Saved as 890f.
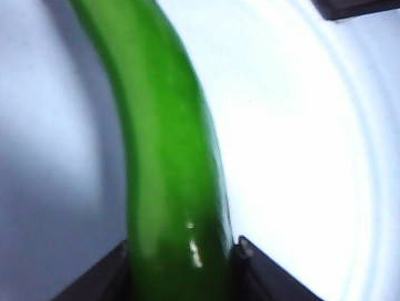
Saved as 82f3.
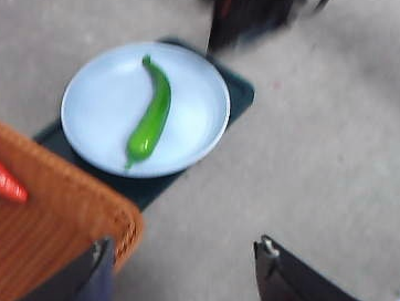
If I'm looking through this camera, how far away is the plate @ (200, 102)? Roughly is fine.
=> Around 0.62 metres.
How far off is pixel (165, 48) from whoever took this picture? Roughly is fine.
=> Around 0.66 metres.
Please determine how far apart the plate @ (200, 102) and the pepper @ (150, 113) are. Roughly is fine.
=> Around 0.07 metres.
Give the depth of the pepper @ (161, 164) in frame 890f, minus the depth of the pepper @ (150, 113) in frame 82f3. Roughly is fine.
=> -0.46 metres.
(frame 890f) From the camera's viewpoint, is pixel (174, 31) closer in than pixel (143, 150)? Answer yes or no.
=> No.
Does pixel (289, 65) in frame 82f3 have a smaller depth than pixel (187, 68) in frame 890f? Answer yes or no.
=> No.
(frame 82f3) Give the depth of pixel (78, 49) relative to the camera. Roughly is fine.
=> Around 0.68 metres.
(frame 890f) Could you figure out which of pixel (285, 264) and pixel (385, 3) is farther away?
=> Pixel (385, 3).
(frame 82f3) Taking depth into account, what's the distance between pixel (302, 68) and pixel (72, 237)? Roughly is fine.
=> Around 0.37 metres.
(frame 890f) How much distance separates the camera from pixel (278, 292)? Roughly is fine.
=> Around 0.11 metres.
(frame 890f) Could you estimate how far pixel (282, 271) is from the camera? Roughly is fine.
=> Around 0.12 metres.
